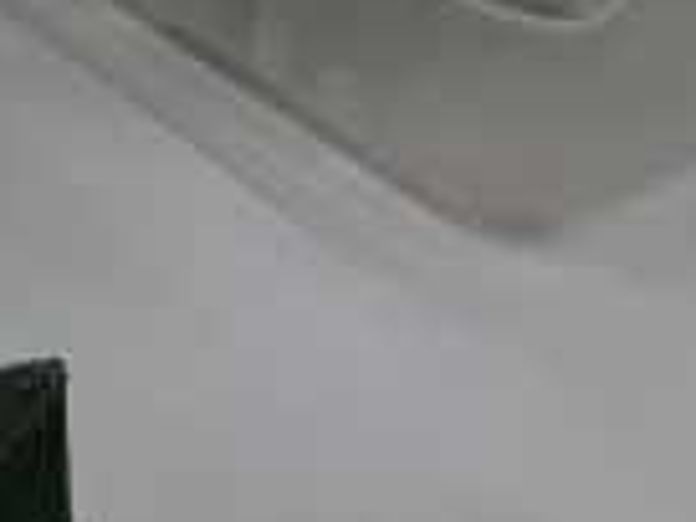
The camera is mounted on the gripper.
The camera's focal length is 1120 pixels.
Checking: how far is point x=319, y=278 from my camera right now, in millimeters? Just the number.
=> 229
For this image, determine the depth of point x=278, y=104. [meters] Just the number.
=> 0.285
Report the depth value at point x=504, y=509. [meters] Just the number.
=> 0.184
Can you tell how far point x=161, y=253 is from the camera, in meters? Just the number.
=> 0.230
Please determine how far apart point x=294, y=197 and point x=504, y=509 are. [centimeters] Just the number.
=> 9.6
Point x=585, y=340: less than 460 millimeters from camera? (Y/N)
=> Y.
